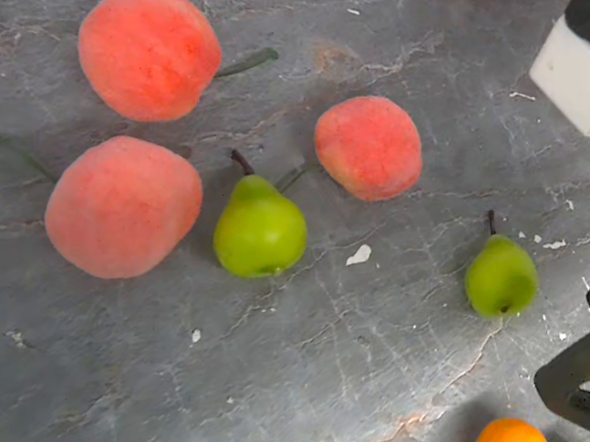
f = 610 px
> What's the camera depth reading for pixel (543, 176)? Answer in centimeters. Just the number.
28.7
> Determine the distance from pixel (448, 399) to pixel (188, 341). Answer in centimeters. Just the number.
10.2
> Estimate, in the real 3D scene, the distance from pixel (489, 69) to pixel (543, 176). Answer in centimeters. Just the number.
5.8
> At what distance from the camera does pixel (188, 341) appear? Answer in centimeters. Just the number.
24.5
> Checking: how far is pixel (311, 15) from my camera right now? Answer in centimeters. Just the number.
27.9
